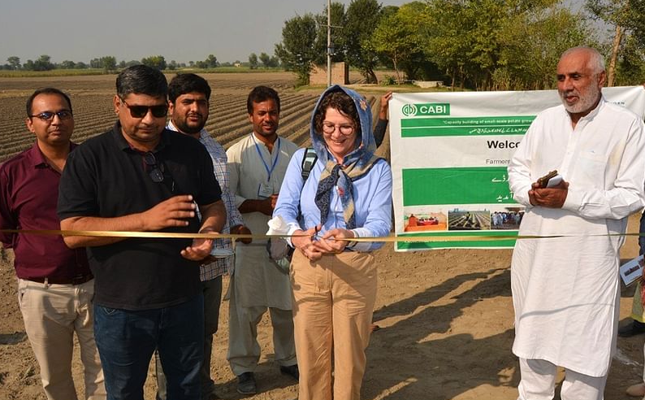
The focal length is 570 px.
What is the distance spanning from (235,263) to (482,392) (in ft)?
6.32

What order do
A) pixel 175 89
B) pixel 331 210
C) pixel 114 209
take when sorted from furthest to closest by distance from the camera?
pixel 175 89, pixel 331 210, pixel 114 209

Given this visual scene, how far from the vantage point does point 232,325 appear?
4.03 m

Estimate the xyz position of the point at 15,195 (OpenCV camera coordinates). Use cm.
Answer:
(-159, -2, 298)

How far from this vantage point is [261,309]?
4.03m

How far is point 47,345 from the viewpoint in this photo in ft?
10.0

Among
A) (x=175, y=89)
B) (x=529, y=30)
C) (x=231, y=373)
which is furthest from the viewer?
(x=529, y=30)

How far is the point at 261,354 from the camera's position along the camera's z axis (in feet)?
15.3

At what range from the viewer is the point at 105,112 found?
29.1 metres

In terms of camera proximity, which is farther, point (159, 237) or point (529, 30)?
point (529, 30)

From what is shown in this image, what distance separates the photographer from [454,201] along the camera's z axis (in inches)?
222

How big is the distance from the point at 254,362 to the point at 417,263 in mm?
3445

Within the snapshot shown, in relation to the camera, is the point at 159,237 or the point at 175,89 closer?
the point at 159,237

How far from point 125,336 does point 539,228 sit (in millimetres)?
2204

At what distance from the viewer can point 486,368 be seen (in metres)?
4.34

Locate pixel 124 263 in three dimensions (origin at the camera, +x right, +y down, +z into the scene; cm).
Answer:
(-84, 27, 243)

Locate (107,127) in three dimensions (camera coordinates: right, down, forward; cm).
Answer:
(-843, -285, 2256)

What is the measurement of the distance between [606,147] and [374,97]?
31239 millimetres

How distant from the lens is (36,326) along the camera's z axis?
302 centimetres

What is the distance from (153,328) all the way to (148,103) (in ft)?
3.18

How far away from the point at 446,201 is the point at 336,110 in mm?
3035

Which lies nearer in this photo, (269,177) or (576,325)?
(576,325)

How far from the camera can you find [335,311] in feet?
9.67
